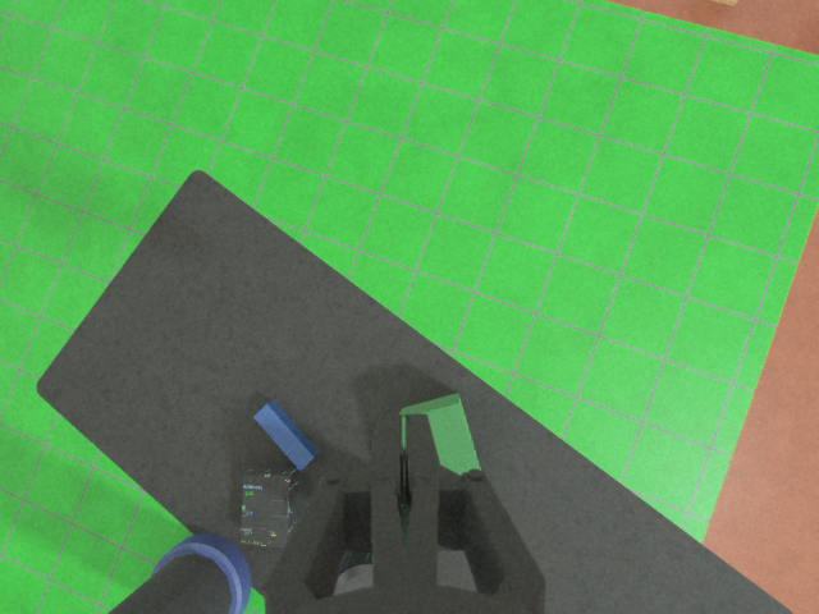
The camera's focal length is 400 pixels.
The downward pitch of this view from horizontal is 83°.
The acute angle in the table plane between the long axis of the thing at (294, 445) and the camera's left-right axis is 46°.
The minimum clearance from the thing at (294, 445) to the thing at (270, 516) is 0.7 centimeters.
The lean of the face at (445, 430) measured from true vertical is 90°.
